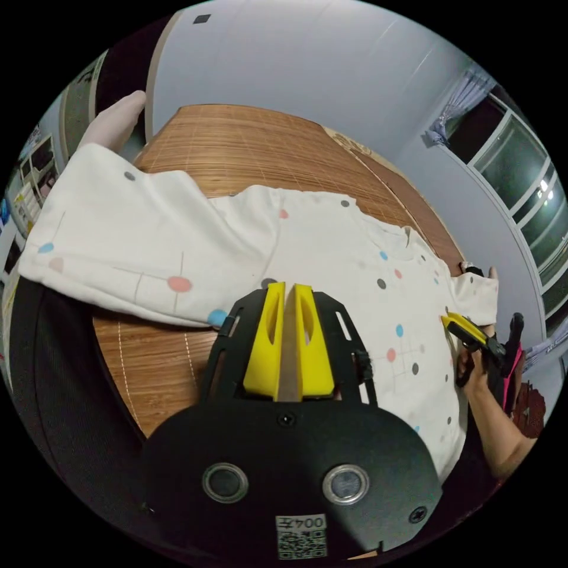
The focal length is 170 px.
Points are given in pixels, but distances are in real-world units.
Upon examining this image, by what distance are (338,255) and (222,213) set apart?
0.18 m

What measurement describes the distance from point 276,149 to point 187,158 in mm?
252

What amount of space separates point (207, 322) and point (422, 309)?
1.298 feet

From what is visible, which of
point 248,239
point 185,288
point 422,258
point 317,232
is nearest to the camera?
point 185,288

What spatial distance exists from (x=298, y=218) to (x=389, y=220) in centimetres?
32.0

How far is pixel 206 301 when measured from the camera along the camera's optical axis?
0.13 m

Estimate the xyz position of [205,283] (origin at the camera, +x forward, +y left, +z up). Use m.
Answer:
(0.137, 0.072, 0.005)

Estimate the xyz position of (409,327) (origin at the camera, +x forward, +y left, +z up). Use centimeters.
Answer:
(25.4, -22.5, -6.9)

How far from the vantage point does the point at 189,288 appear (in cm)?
12.6

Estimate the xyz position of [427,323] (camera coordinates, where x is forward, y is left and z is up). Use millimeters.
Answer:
(278, -301, -71)

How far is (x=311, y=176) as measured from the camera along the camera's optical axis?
0.35 m

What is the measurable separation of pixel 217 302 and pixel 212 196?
184 mm

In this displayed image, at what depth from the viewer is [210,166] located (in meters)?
0.25

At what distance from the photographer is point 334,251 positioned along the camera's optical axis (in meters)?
0.25

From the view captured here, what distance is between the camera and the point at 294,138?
49.5 centimetres

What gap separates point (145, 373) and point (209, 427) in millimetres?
135

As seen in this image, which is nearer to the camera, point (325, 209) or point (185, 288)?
point (185, 288)

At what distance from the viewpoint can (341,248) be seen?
26.3 centimetres

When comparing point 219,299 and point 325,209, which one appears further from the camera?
point 325,209

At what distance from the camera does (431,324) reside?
0.28m

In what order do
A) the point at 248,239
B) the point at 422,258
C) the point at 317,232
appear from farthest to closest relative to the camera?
the point at 422,258 → the point at 317,232 → the point at 248,239

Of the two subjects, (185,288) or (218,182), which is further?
(218,182)

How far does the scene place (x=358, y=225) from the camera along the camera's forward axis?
1.025 ft
